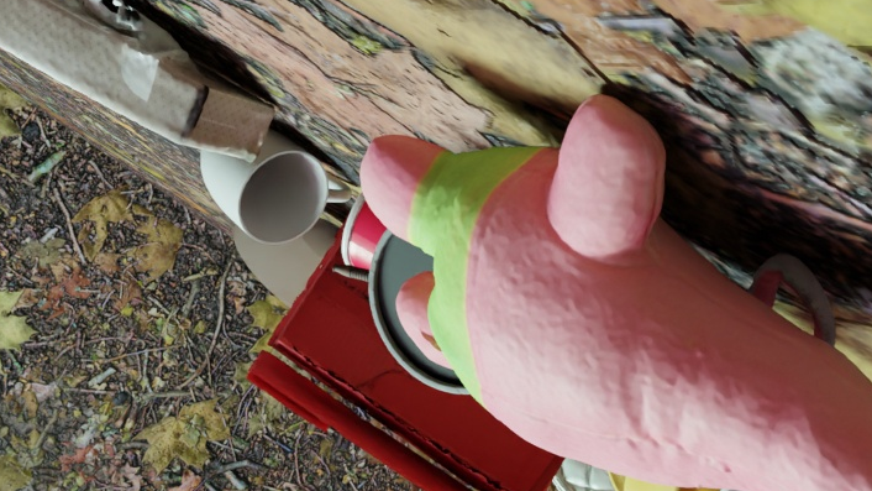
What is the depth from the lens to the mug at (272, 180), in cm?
82.7
